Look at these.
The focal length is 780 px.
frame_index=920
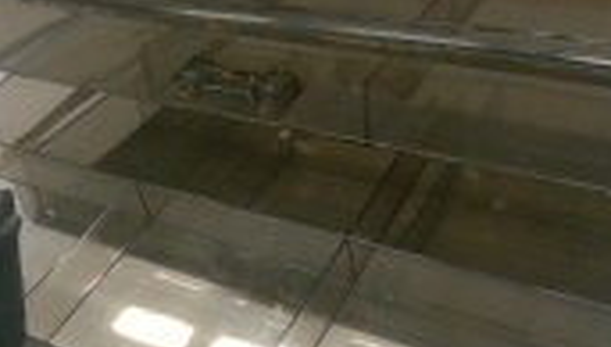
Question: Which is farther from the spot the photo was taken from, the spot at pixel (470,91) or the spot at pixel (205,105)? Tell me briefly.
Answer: The farther one is the spot at pixel (205,105).

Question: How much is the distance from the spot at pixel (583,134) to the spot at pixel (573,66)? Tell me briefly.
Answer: Just about 17 millimetres.

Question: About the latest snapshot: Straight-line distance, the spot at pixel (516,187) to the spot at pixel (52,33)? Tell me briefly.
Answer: I get 147 millimetres.

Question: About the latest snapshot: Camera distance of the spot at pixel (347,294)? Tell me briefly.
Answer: Maybe 240 millimetres.

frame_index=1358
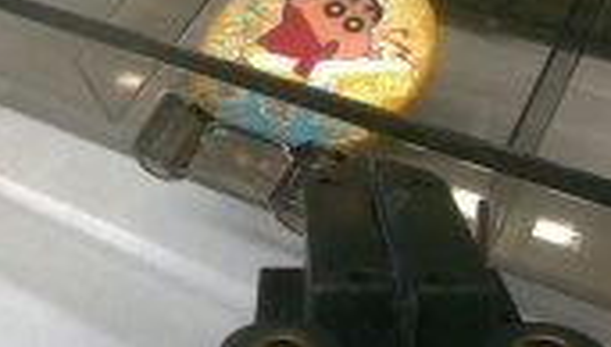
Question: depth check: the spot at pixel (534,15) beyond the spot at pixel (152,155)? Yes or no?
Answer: Yes

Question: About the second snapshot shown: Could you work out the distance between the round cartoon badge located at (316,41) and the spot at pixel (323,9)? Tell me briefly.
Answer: Approximately 8 millimetres.

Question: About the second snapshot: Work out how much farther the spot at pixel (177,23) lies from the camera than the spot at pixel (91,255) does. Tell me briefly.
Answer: by 40 millimetres

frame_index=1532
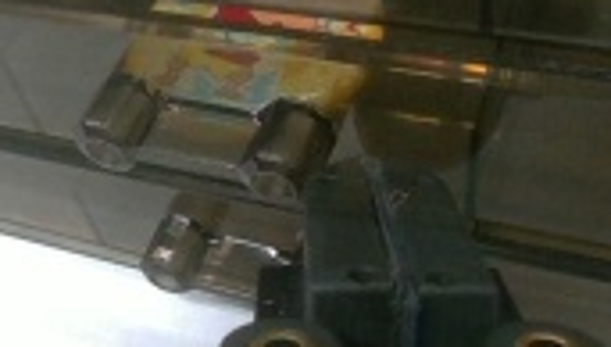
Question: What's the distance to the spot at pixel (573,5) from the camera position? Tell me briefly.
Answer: Approximately 79 millimetres.

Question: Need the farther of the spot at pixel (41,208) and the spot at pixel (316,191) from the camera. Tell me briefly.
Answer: The spot at pixel (41,208) is more distant.

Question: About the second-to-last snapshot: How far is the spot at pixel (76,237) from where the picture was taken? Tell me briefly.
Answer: About 166 millimetres.

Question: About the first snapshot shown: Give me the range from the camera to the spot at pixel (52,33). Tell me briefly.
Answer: Its depth is about 241 millimetres.

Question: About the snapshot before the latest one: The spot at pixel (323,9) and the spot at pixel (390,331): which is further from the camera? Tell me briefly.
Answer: Looks like the spot at pixel (323,9).

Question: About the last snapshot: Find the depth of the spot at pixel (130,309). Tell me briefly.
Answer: Approximately 151 millimetres.

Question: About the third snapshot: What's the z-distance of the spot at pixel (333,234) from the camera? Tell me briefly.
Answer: About 85 millimetres from the camera.

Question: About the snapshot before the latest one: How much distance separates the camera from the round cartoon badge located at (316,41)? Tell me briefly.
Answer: It's about 136 millimetres away.

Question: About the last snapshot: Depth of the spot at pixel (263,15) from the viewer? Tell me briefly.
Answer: Maybe 93 millimetres.

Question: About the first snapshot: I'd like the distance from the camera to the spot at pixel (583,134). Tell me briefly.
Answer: 176 millimetres.

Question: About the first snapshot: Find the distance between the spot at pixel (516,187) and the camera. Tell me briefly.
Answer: 192 millimetres, roughly.

